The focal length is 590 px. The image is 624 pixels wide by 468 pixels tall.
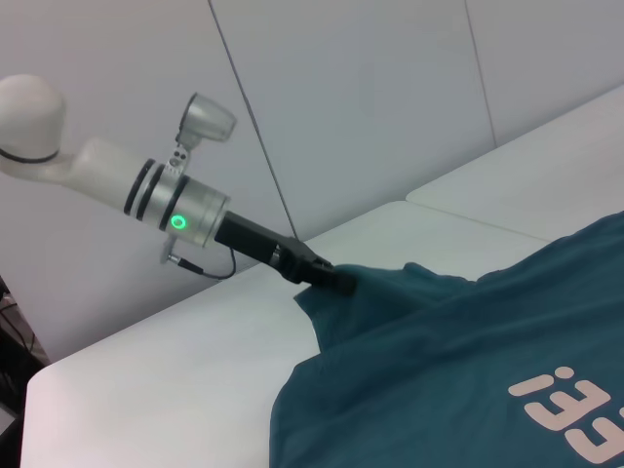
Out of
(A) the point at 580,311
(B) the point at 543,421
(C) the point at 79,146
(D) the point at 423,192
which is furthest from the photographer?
(D) the point at 423,192

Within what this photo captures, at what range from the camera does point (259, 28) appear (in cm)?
80.4

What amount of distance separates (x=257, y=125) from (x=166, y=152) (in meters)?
0.133

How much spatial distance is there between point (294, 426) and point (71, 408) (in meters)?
0.310

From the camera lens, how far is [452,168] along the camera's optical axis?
99.3 cm

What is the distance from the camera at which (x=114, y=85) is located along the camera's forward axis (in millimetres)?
751

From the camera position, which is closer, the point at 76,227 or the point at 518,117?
the point at 76,227

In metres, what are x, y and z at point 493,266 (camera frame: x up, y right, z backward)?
(-0.033, 0.188, -0.636)

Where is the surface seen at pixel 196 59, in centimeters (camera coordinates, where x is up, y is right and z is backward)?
(23.1, -16.0, -78.2)

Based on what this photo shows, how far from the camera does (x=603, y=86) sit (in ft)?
3.520

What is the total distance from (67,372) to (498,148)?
730mm

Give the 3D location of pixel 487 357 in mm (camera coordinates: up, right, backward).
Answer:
(-101, 140, -494)

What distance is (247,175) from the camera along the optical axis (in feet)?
2.797

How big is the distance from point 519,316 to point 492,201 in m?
0.295

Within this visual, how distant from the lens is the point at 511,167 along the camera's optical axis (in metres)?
0.890

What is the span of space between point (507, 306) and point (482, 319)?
29mm

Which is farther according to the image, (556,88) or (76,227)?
(556,88)

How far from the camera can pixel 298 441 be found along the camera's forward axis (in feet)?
1.536

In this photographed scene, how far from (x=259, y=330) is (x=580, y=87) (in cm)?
74.8

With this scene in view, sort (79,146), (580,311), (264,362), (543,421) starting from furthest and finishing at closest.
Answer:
(79,146)
(264,362)
(580,311)
(543,421)

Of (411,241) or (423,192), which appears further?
(423,192)

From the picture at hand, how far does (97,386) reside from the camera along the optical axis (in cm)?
68.5

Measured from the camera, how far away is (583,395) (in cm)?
42.1
